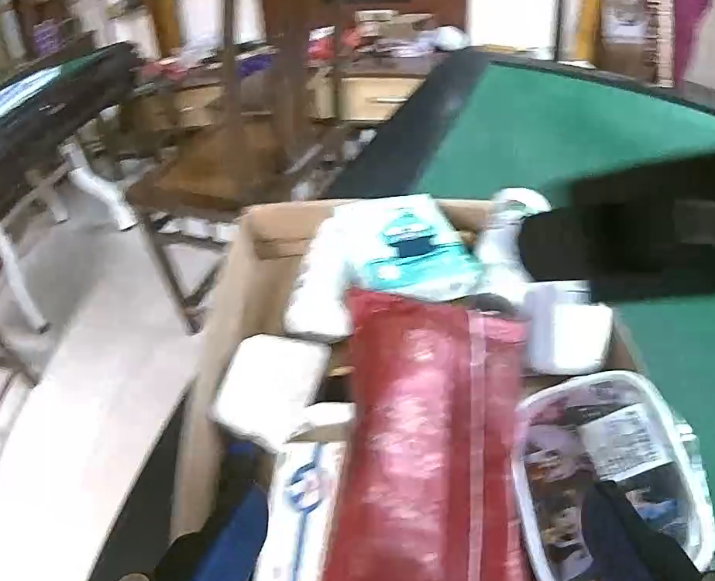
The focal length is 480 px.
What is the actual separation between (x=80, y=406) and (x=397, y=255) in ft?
4.375

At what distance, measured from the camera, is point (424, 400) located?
17.3cm

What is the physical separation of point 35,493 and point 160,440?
1.201 metres

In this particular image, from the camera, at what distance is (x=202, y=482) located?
18.7 cm

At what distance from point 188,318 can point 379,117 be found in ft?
3.942

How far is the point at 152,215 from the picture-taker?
1105 millimetres

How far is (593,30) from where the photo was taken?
1701 mm

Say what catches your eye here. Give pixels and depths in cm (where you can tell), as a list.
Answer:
- clear lidded tub (621, 455)
- cardboard box (211, 378): 21.7 cm
- long red packet (427, 494): 15.1 cm

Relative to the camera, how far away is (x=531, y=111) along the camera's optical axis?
502mm

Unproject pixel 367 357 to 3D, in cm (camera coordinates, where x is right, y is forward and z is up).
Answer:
(0.4, 18.9, -2.7)

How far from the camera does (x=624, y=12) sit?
908 mm

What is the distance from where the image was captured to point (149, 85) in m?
1.633

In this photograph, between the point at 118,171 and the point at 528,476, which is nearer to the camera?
the point at 528,476

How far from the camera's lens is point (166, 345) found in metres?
1.333

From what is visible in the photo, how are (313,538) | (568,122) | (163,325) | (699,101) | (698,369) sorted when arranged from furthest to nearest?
(163,325), (699,101), (568,122), (698,369), (313,538)

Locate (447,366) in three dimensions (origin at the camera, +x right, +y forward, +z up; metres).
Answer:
(0.035, 0.182, -0.030)

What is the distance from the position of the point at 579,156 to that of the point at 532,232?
36.3 centimetres

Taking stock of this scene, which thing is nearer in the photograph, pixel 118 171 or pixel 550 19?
pixel 550 19
